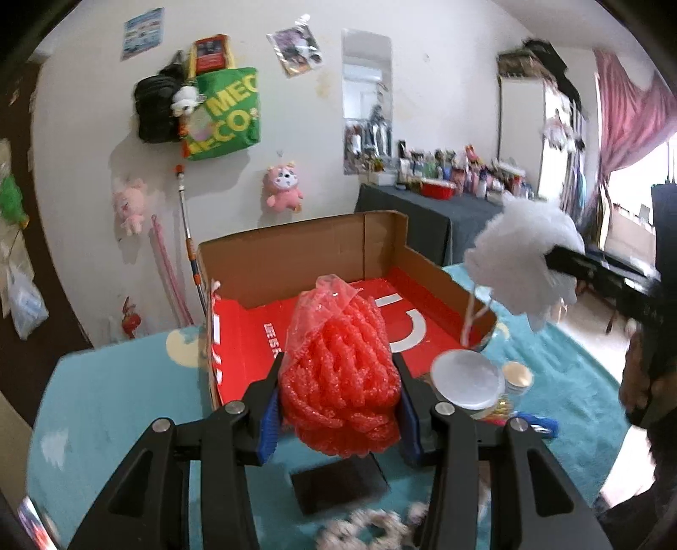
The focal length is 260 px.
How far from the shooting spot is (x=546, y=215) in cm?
12.7

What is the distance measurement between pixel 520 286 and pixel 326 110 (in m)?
1.272

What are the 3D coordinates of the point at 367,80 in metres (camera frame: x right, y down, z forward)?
(0.144, -1.107, 1.005)

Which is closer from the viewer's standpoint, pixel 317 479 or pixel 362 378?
pixel 362 378

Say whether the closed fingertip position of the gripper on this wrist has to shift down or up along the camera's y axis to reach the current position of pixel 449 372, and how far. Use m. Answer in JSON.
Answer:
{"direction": "down", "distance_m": 0.021}

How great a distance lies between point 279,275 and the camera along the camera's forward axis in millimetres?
430

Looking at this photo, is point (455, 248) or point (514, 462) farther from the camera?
point (455, 248)

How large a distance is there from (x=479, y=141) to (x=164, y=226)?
2.043 metres

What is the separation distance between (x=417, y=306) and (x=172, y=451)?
0.425m

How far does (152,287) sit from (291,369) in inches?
55.88

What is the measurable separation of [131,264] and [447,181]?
1.719 meters

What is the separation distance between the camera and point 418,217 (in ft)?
3.087

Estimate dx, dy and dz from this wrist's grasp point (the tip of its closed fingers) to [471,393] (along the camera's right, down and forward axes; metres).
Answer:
(0.089, 0.032, 0.018)

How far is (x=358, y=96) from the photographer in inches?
41.16

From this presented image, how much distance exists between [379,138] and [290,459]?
1.434m

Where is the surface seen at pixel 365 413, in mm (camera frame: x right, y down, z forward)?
(9, 42, 83)

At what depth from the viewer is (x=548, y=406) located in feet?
0.784

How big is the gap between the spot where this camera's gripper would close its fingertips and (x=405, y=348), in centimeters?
24.4

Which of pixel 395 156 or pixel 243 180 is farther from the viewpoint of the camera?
pixel 395 156

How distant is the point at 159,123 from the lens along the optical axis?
65.4 centimetres

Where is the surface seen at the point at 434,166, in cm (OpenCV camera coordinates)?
(53.6, -71.5, 127.1)

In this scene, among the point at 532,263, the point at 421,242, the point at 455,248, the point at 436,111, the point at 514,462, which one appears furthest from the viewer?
the point at 436,111

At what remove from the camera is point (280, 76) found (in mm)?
865

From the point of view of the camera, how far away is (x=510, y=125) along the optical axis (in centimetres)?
131.1

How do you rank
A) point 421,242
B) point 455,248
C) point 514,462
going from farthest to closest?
point 421,242, point 455,248, point 514,462

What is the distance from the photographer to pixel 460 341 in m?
0.350

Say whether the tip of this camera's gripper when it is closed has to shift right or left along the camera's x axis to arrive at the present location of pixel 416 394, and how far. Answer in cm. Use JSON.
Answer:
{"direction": "right", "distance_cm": 2.7}
